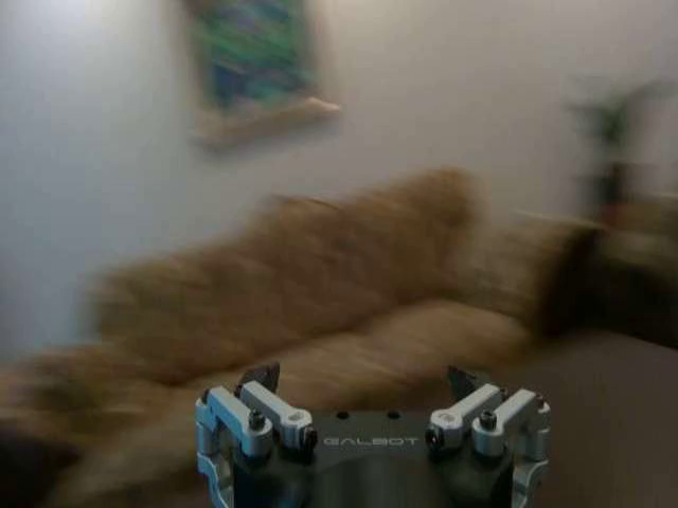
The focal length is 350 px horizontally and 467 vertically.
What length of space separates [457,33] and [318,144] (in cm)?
100.6

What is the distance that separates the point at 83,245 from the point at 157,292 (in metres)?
0.585

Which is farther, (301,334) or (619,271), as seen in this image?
(301,334)

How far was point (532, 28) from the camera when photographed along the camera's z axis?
218.3 cm

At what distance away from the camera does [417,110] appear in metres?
2.089

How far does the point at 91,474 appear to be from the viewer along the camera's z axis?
3.300 feet

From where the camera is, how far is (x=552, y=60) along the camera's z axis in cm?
221.6

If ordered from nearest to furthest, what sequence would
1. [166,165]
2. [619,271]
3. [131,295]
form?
1. [619,271]
2. [131,295]
3. [166,165]

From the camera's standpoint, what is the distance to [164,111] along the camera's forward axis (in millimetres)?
1867

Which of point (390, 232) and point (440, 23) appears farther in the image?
point (440, 23)

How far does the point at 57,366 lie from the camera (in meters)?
1.221

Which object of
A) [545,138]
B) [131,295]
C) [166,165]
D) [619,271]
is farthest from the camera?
[545,138]

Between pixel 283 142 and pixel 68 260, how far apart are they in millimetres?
1234

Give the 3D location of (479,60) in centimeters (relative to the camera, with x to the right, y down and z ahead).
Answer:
(85.4, -93.1, 213.8)

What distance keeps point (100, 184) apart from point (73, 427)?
1051 millimetres

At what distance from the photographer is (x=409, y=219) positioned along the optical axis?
5.750ft

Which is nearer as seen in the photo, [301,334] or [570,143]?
[301,334]

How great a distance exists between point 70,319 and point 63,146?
0.682 metres

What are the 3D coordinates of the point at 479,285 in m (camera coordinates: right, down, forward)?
(0.527, 0.072, 1.325)

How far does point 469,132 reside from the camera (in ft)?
7.040

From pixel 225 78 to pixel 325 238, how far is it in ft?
2.958

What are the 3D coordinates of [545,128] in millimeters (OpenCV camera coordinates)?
(1320, -642, 2232)

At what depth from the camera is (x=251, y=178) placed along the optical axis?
195.6 centimetres
